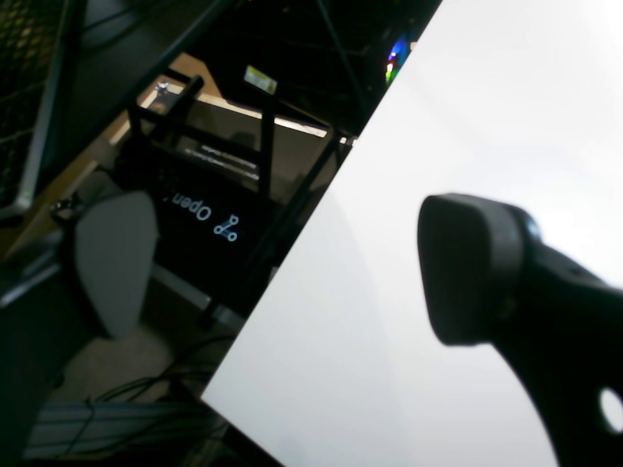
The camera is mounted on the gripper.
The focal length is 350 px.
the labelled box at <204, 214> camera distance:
86 cm
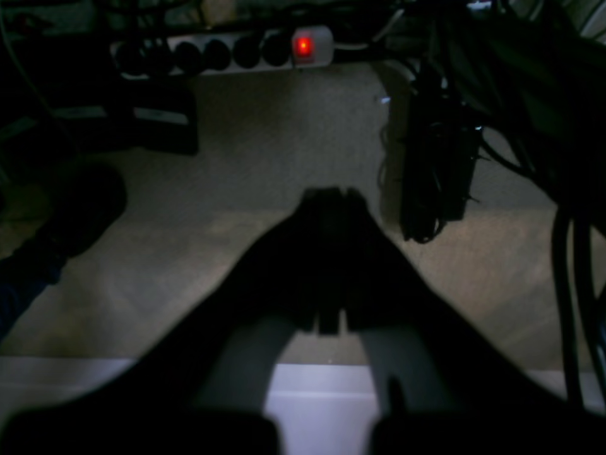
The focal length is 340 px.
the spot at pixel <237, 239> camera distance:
83 cm
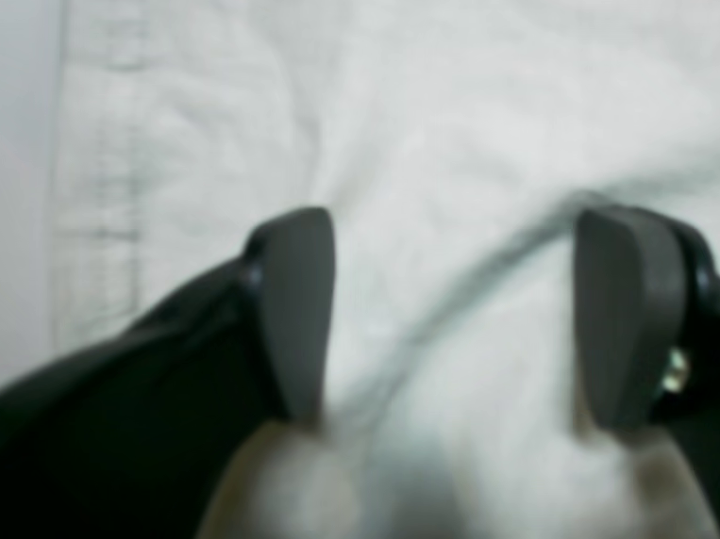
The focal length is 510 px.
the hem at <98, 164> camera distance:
14 cm
